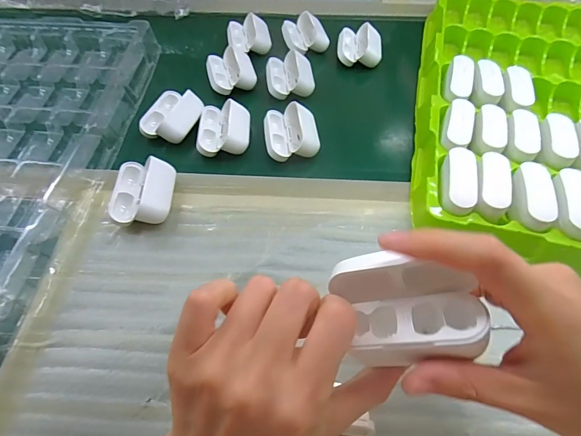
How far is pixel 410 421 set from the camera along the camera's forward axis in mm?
236

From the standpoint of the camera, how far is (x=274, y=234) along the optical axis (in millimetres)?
317

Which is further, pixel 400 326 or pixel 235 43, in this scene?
pixel 235 43

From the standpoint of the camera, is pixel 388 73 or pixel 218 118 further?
pixel 388 73

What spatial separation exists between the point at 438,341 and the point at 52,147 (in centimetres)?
40.1

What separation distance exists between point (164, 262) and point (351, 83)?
31.9 cm

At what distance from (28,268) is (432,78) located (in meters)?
0.45

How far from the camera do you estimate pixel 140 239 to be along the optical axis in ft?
1.06

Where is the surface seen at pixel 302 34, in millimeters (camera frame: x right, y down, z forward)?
(15, -247, 490)

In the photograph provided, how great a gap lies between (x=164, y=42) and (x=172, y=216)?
1.330 ft

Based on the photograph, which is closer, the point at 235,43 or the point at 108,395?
the point at 108,395

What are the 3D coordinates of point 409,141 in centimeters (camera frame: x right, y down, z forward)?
(12.6, -8.1, 38.7)

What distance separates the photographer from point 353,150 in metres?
0.40

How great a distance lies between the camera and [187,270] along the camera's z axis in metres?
0.30

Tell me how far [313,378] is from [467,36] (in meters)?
0.48

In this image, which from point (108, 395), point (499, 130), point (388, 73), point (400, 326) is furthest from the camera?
point (388, 73)

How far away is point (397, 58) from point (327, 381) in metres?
0.45

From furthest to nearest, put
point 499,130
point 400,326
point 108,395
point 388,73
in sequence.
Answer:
point 388,73, point 499,130, point 108,395, point 400,326

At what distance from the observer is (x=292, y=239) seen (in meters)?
0.31

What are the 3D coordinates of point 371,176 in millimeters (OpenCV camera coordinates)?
(82, -42, 369)

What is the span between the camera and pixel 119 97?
1.406ft

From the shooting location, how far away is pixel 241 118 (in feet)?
1.26

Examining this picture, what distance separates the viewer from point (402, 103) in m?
0.43
